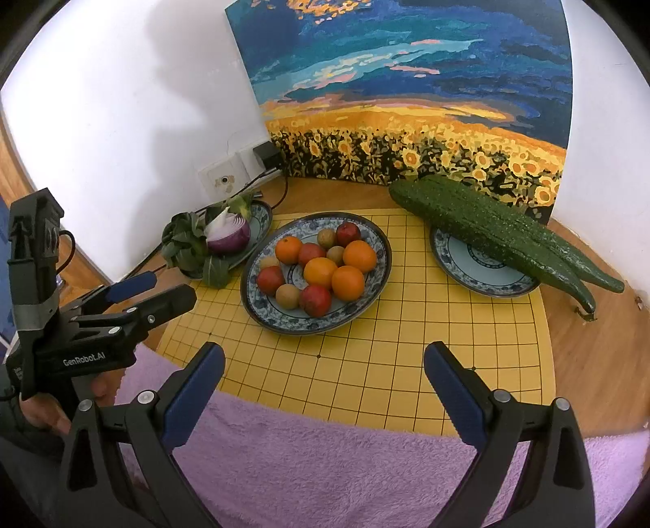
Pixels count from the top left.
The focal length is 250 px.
Is the orange at (x=348, y=281) narrow enough to grasp if the fingers open to 1.9 centimeters? Yes or no? no
Camera stays still; the cucumber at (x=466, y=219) moves. Right or left to be horizontally centred? left
Relative position in the image: is the small plate at (x=486, y=275) right or left of the orange at (x=348, y=281)? right
Taking the blue-patterned plate at (x=263, y=307) as the reference point, is the cucumber to the right or to the left in the picture? right
To place the blue-patterned plate at (x=263, y=307) at the cucumber, would a person move it down or up in the picture? up
